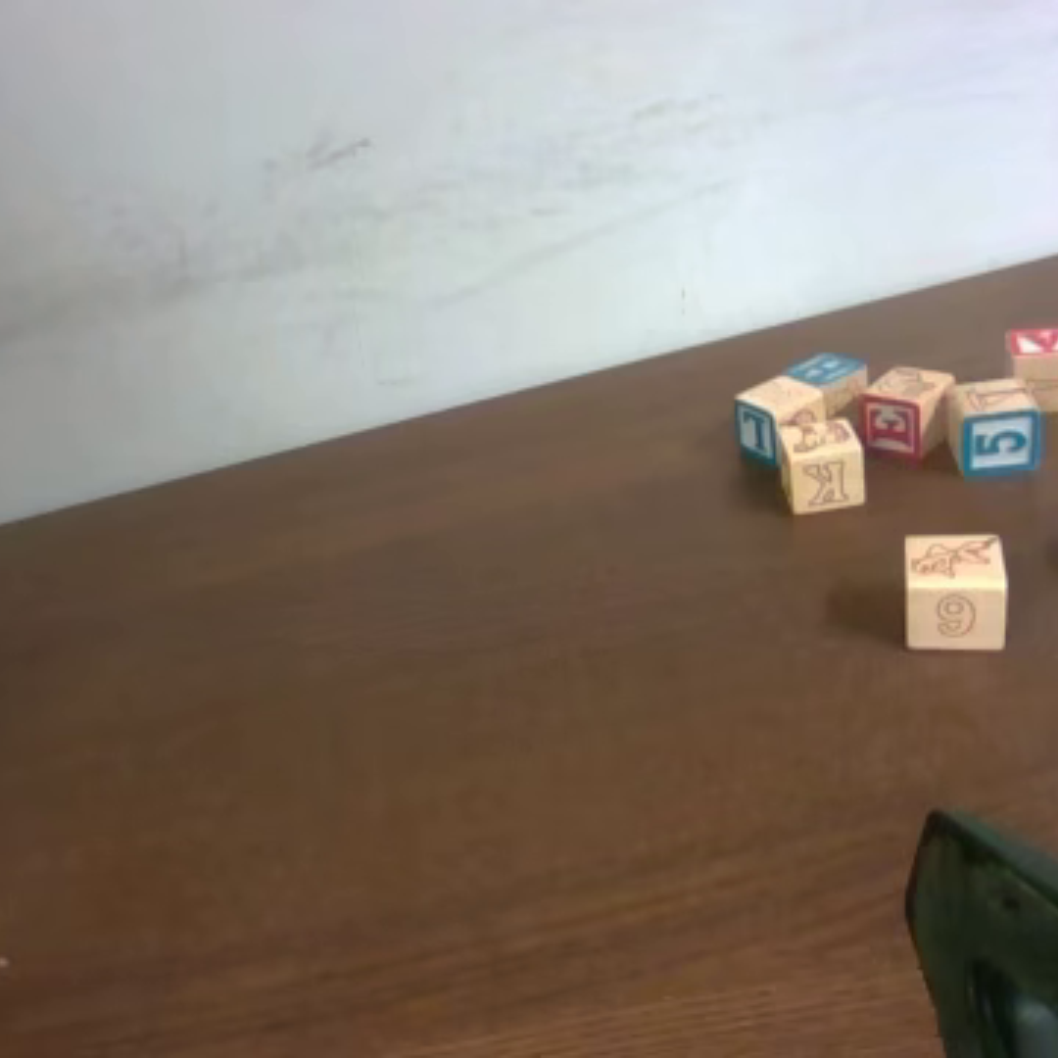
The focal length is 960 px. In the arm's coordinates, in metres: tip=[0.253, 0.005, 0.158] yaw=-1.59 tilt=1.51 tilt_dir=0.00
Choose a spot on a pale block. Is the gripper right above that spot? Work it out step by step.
Pale block: at (953, 568)
Where the gripper would land: below the picture
Gap right in the picture ≈ 0.139 m
Gap up in the picture ≈ 0.207 m
Picture right, in the arm's axes = (cos(yaw), sin(yaw)) = (cos(-1.59), sin(-1.59)) = (-0.019, -1.000)
Picture up, in the arm's axes = (-sin(yaw), cos(yaw)) = (1.000, -0.019)
Move = gap right * picture right + gap up * picture up = 0.139 * (-0.019, -1.000) + 0.207 * (1.000, -0.019) = (0.204, -0.143) m
New position = tip + move = (0.253, 0.005) + (0.204, -0.143) = (0.457, -0.138) m
Length of the move = sqrt(0.204^2 + (-0.143)^2) = 0.249 m
Lined up (within 0.02 m)? 0.249 >= 0.02, so no
